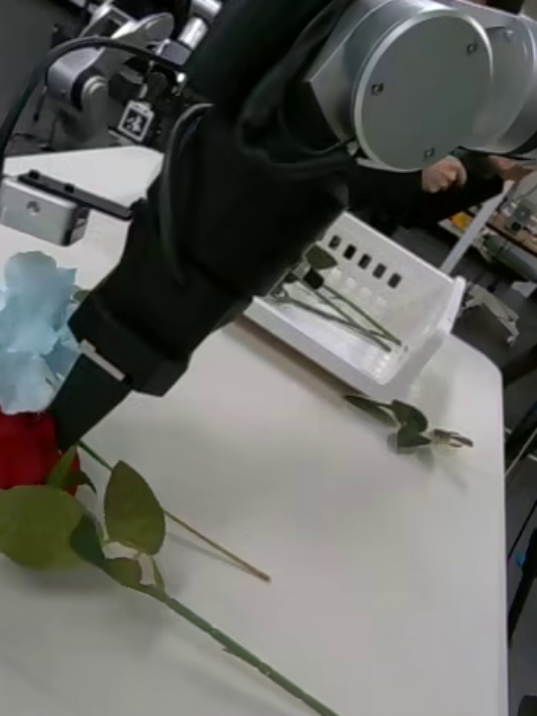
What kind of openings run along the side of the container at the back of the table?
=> a row of small slots
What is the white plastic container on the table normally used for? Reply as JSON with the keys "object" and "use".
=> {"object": "white plastic container", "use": "holding or storing small items"}
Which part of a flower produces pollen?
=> the anther, part of the stamen
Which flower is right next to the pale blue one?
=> the red flower
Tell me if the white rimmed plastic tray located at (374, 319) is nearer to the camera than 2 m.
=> Yes
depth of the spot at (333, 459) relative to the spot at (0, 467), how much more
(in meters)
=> About 0.265 m
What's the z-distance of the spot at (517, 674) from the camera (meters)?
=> About 1.598 m
